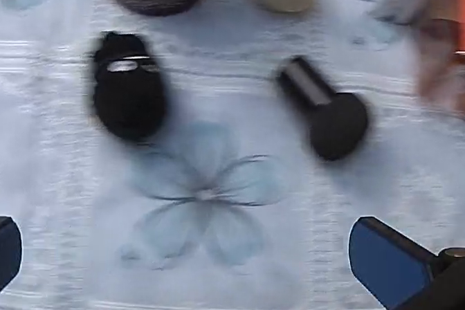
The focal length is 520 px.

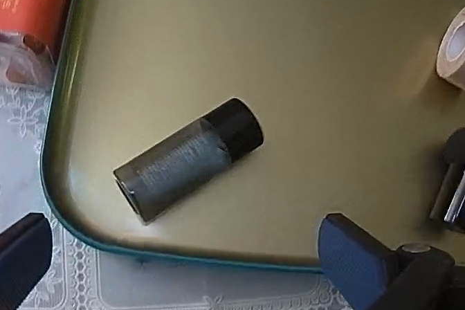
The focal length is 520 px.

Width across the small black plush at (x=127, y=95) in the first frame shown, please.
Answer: 4 centimetres
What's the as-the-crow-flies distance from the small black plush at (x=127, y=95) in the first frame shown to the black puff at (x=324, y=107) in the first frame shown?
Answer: 10 centimetres
